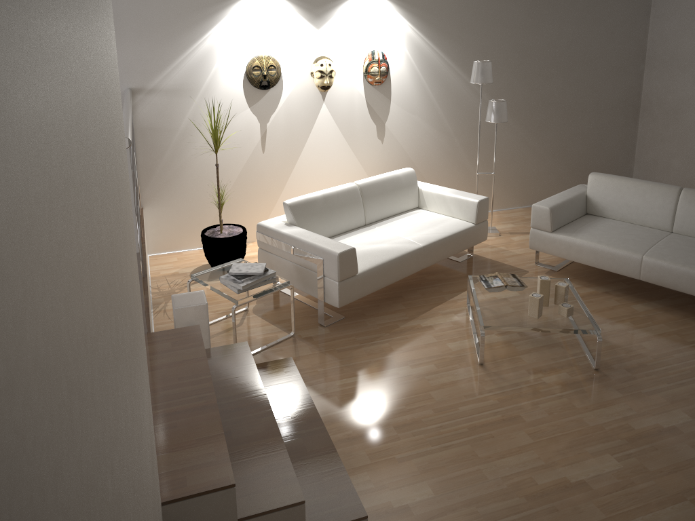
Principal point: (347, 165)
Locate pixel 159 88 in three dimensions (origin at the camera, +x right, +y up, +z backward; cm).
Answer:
(-160, 65, -504)

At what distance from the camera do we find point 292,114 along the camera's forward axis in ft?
18.0

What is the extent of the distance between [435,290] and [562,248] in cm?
107

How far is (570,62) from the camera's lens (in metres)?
6.38

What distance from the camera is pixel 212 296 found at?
14.8ft

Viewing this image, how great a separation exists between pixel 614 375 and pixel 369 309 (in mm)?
1635

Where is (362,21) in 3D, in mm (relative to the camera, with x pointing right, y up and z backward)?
(135, 1337, -5511)

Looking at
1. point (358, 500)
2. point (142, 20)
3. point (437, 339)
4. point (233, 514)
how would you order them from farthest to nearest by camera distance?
1. point (142, 20)
2. point (437, 339)
3. point (358, 500)
4. point (233, 514)

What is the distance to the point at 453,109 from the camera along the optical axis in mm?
6034

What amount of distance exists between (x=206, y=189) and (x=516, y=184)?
131 inches

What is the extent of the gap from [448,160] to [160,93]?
9.53ft

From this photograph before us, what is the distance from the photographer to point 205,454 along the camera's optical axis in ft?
7.32

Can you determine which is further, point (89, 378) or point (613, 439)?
point (613, 439)

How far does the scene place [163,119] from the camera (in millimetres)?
5114

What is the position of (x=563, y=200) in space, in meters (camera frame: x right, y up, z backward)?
(1.78, -0.29, -4.90)

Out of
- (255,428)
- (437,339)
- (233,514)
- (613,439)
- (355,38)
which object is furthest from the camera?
(355,38)

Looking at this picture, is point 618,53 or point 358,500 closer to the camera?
point 358,500

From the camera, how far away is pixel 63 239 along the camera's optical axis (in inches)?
13.3

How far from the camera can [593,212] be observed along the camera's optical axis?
5083 mm

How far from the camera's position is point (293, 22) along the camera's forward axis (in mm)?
5300

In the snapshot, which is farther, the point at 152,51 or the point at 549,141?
the point at 549,141

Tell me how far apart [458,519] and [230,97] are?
3.78m

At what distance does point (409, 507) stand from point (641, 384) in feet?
5.45
